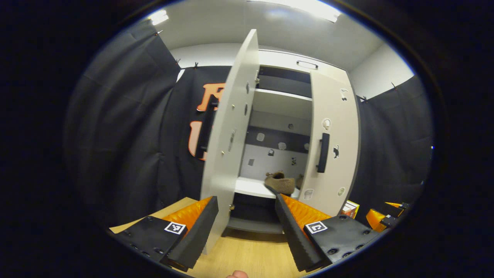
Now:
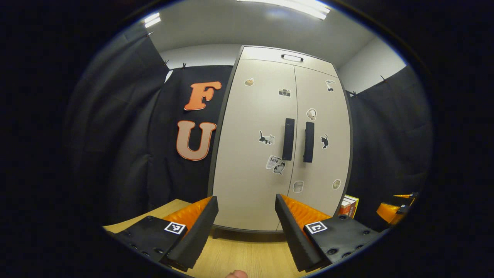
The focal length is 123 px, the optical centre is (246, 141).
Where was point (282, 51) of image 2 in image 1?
[296, 57]
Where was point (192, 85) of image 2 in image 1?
[204, 86]
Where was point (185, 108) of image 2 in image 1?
[198, 108]
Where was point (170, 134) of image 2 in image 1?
[182, 134]
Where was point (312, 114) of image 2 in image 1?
[327, 124]
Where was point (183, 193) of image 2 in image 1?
[193, 191]
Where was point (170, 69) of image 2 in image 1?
[181, 68]
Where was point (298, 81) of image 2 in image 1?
[313, 89]
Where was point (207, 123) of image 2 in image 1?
hidden
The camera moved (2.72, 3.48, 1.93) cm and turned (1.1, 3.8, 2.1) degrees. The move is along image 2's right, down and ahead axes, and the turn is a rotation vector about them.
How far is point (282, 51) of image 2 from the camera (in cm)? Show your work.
Match in image 1: (296, 57)
Lens distortion: too large to triangulate
Estimated depth ~ 46.4 cm
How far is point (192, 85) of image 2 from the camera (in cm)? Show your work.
Match in image 1: (204, 86)
Lens distortion: too large to triangulate
Estimated depth ~ 92.5 cm
